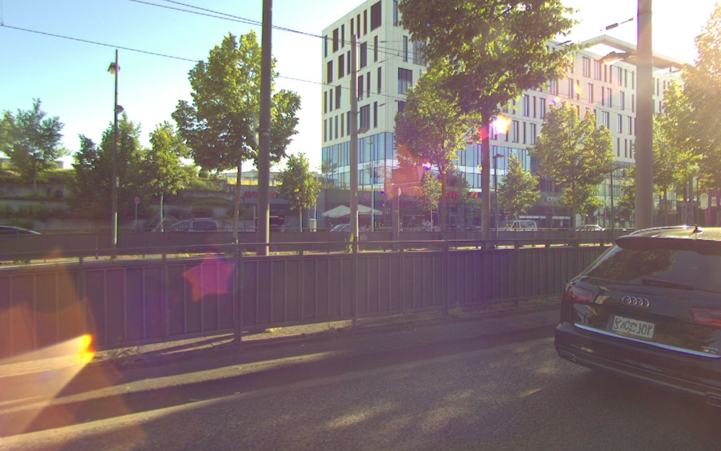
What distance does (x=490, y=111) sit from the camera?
7.49 metres

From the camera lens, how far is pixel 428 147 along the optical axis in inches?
863

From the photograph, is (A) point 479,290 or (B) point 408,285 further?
(A) point 479,290

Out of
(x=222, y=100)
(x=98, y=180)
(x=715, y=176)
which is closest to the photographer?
(x=222, y=100)

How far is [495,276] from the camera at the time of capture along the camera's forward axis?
7.17 meters

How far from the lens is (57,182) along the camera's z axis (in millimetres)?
40400

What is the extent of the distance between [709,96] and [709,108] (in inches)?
16.4

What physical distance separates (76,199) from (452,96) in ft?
119

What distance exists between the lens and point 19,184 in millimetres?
38862

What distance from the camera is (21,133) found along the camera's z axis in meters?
37.3

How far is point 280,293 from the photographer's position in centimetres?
525

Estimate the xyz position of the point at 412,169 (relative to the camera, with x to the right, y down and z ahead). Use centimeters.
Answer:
(213, -221, 2039)

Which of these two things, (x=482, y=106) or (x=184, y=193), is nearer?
(x=482, y=106)

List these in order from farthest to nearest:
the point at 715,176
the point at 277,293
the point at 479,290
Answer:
1. the point at 715,176
2. the point at 479,290
3. the point at 277,293

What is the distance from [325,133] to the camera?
202 ft

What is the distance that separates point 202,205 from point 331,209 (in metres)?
14.3

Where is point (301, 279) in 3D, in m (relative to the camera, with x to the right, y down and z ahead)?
(-0.64, 0.57, 5.33)

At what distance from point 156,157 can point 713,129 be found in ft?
78.3

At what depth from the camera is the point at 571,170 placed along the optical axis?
92.3 feet

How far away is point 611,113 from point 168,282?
274 ft

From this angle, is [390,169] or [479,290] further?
[390,169]

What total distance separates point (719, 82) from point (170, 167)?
2301 centimetres

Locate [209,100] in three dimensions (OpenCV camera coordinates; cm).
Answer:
(-477, -378, 1517)
